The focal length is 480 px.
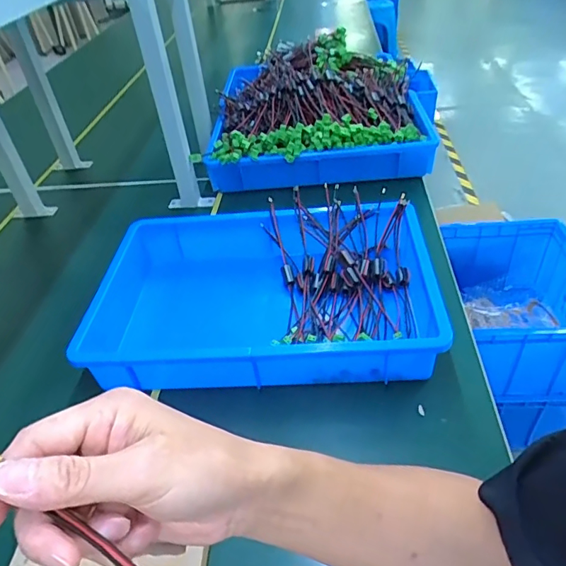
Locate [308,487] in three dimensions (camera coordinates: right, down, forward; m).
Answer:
(0.016, 0.124, 0.289)

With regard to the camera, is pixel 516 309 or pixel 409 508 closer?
pixel 409 508

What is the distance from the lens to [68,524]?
23.2cm

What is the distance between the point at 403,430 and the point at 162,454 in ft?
1.18

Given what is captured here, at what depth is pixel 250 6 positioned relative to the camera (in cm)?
174.9

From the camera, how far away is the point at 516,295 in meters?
1.28

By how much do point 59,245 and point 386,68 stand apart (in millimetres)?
724

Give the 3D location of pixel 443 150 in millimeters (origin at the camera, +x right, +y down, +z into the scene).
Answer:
(669, -554, 2002)

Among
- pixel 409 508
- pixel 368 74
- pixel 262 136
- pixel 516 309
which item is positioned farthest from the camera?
pixel 516 309

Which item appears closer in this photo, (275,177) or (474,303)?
(275,177)

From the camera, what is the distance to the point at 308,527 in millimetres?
294

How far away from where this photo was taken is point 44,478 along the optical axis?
0.723ft

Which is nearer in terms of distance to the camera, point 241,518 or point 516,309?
point 241,518

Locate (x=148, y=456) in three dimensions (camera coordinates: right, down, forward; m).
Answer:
(-0.066, 0.086, 0.237)

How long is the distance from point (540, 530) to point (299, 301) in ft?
1.31

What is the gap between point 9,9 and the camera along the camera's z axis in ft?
2.38

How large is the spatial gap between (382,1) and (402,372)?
1.85 metres

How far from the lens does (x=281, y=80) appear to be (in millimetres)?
915

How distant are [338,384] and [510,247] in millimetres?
888

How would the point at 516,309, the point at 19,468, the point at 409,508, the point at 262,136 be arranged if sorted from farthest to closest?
1. the point at 516,309
2. the point at 262,136
3. the point at 409,508
4. the point at 19,468

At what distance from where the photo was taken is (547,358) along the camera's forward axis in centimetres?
100.0

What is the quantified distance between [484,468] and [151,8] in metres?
0.71

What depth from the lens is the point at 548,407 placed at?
106.8cm
